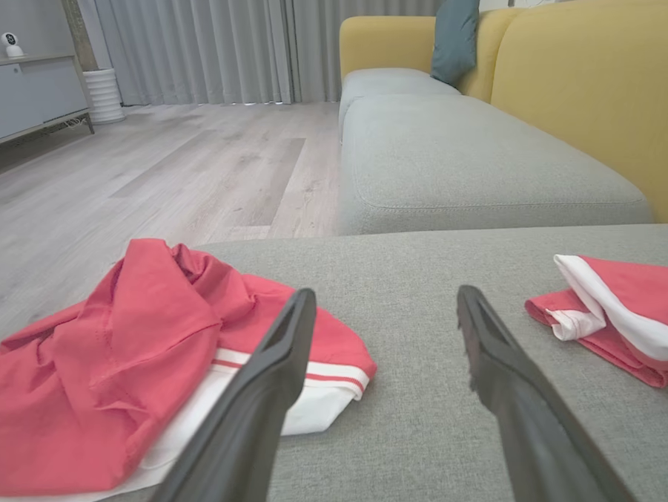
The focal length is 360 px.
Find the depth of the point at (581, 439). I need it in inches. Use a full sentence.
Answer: The z-distance from the camera to the point at (581, 439) is 2.1 in.
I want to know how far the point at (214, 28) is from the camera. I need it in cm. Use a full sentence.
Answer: The point at (214, 28) appears at a camera distance of 339.7 cm.
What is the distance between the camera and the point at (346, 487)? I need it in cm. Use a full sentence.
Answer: The z-distance from the camera to the point at (346, 487) is 18.3 cm.
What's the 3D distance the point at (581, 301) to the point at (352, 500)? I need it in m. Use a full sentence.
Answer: In the real scene, the point at (581, 301) and the point at (352, 500) are separated by 0.217 m, point to point.
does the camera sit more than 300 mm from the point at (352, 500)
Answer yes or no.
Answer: no
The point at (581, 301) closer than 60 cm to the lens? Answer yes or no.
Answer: yes
